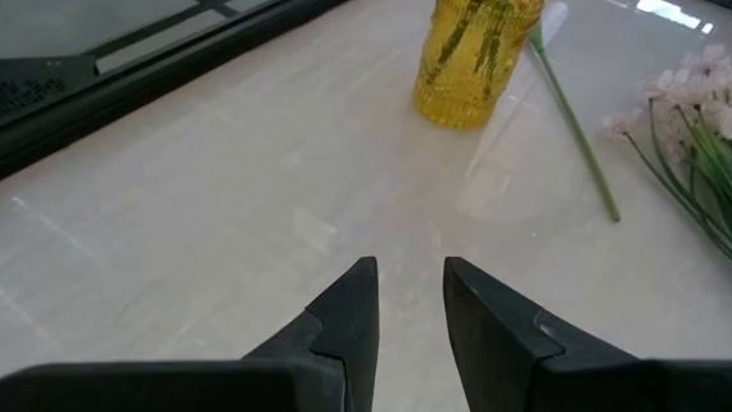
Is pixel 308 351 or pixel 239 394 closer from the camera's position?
pixel 239 394

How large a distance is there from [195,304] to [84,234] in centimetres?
7.5

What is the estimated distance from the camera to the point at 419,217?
0.26 m

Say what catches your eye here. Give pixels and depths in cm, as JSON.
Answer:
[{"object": "white spray", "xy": [715, 152], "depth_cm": 29.2}, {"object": "loose tulip stem", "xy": [574, 125], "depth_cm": 33.7}]

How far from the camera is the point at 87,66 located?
69.7 cm

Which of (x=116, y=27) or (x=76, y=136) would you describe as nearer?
(x=76, y=136)

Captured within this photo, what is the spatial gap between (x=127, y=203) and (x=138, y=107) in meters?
0.08

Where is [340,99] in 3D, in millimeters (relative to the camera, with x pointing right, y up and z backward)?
(-19, 82, -319)

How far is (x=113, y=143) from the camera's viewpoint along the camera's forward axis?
0.858 feet

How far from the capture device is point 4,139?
9.03 inches

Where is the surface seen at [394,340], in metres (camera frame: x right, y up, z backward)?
(0.014, -0.067, -0.207)

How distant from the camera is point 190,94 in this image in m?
0.30

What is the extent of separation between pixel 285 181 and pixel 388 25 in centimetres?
22.2

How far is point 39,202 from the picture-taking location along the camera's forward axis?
0.748ft

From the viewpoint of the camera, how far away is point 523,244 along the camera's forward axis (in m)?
0.26

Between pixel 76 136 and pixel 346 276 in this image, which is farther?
pixel 76 136

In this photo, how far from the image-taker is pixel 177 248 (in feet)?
0.73

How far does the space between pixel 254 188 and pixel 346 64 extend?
0.15 meters
